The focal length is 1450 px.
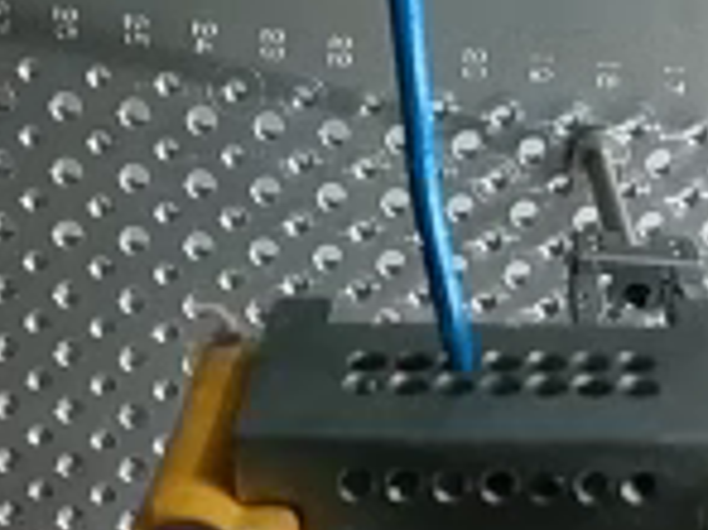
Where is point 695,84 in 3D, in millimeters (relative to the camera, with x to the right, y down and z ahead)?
(108, -57, 452)

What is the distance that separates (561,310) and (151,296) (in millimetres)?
137

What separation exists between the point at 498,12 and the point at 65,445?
0.21 metres

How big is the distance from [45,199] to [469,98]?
0.14m

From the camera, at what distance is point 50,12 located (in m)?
0.47

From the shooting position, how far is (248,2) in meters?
0.46

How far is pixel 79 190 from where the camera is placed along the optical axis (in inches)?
19.05

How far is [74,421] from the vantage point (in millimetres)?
514

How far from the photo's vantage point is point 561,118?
0.46 metres

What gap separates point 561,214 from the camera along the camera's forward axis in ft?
1.55

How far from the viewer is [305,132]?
18.52 inches

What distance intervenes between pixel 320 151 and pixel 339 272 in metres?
0.04

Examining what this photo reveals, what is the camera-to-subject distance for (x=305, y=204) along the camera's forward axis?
479 millimetres

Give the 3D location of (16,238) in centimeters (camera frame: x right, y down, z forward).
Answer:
(-11.0, -0.8, 49.2)

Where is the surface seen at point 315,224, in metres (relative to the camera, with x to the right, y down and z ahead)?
(-0.012, -0.013, 0.481)

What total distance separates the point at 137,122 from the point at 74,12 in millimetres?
38

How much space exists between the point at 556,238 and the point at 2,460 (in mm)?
210

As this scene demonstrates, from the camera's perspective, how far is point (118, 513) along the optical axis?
1.720ft
